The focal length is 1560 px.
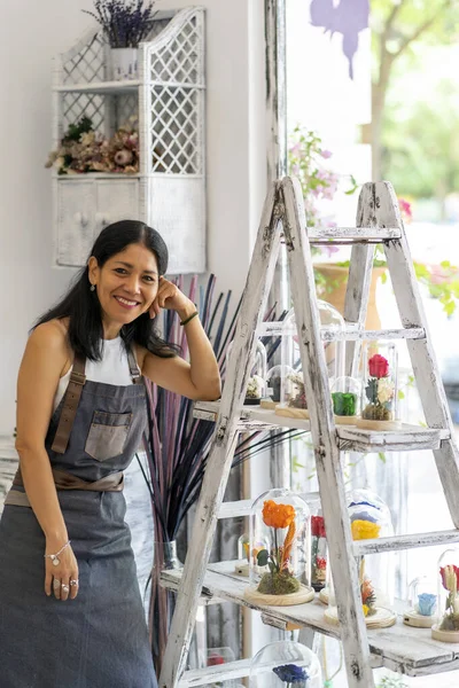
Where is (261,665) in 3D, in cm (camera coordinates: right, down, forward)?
(8, 84, 406)

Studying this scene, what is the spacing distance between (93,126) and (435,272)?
5.59ft

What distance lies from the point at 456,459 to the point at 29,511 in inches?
41.1

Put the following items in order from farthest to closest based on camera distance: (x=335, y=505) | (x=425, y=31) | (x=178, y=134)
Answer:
1. (x=178, y=134)
2. (x=425, y=31)
3. (x=335, y=505)

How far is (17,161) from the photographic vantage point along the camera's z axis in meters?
5.57

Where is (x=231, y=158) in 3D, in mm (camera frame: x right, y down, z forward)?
(6, -612, 5157)

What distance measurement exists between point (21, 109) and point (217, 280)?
977 millimetres

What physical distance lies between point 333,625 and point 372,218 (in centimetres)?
94

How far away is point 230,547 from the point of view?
526 centimetres

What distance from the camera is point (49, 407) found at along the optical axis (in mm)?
3604

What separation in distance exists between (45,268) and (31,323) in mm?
225

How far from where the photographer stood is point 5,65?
550 centimetres

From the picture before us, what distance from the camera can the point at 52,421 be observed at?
371 cm

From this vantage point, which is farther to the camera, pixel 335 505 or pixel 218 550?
pixel 218 550

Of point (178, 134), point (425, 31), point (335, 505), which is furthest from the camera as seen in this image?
point (178, 134)

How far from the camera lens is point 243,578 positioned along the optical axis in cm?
383

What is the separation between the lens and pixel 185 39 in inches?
201

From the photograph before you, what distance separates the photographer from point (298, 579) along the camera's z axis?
3.60 metres

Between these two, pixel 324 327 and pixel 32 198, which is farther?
pixel 32 198

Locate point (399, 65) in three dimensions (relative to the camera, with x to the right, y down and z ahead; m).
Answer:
(0.49, -0.80, 4.48)

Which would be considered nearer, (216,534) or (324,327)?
(324,327)

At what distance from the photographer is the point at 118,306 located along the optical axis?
371cm

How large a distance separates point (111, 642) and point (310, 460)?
145 cm
